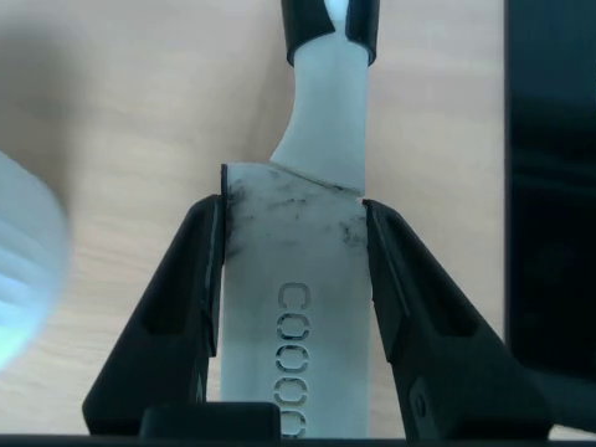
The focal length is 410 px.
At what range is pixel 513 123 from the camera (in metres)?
0.344

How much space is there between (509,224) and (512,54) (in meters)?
0.169

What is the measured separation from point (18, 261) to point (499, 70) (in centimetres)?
40.8

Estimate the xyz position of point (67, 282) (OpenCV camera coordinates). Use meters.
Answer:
(-0.167, 0.043, 0.278)

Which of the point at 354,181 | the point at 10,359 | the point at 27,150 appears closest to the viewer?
the point at 354,181

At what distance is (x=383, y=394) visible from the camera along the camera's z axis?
0.243 m

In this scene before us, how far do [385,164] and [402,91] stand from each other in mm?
79

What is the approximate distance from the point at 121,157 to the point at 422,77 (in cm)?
27.2

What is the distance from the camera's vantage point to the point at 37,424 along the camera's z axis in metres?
0.242

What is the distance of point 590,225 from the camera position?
30.9 centimetres

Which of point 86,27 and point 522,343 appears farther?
point 86,27

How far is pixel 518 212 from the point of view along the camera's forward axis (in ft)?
1.021

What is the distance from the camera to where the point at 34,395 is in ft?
0.814

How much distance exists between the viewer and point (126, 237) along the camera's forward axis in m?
0.296

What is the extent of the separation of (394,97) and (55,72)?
12.43 inches

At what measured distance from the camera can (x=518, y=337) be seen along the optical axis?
0.276 meters

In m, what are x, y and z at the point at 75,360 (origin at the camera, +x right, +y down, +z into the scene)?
(-0.150, 0.093, 0.258)

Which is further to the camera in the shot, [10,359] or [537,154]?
[537,154]

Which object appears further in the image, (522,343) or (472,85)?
(472,85)

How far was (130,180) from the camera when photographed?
31.7cm

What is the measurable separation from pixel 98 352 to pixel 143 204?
11.3 cm

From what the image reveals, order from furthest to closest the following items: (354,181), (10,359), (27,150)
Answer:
(27,150) → (10,359) → (354,181)

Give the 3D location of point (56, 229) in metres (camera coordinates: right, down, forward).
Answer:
(-0.174, 0.004, 0.275)
